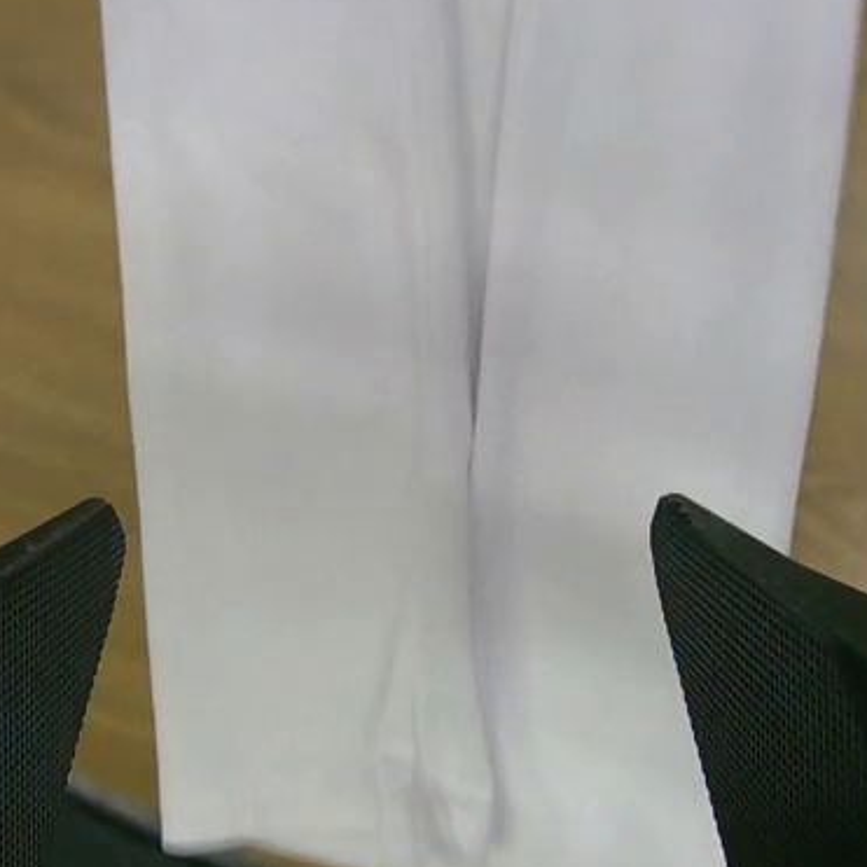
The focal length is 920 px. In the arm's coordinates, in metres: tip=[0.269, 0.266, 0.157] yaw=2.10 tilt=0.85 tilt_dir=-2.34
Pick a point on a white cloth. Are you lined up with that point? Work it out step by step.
White cloth: at (482, 113)
Going straight down, the gripper lands at: (532, 436)
Offset right in the picture: about -0.014 m
Offset up in the picture: about 0.097 m
Picture right, in the arm's axes = (cos(yaw), sin(yaw)) = (cos(2.10), sin(2.10)) = (-0.505, 0.863)
Picture up, in the arm's axes = (-sin(yaw), cos(yaw)) = (-0.863, -0.505)
Move = offset right * picture right + offset up * picture up = -0.014 * (-0.505, 0.863) + 0.097 * (-0.863, -0.505) = (-0.077, -0.061) m
New position = tip + move = (0.269, 0.266) + (-0.077, -0.061) = (0.192, 0.205) m
Distance to move = sqrt((-0.077)^2 + (-0.061)^2) = 0.098 m
Lined up (within 0.02 m)? 0.098 >= 0.02, so no
